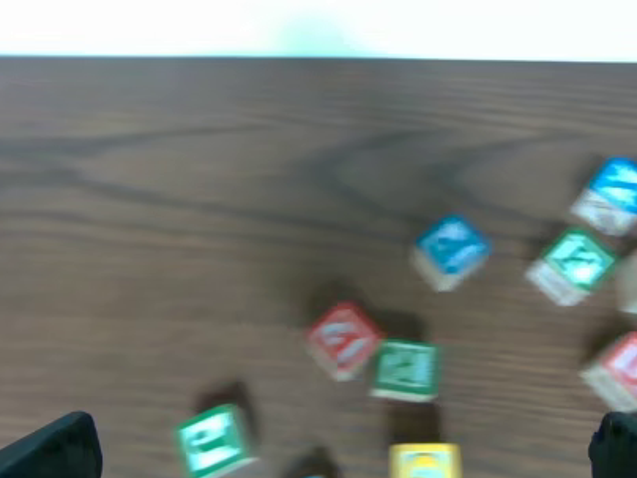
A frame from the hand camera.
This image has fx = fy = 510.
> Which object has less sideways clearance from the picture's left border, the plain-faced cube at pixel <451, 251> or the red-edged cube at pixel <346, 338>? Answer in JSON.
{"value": "the red-edged cube"}
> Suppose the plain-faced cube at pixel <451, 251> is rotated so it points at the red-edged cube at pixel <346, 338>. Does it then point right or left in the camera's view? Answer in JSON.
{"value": "left"}
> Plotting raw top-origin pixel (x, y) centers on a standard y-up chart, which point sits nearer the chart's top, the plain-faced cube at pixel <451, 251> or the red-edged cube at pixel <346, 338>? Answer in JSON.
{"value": "the red-edged cube"}
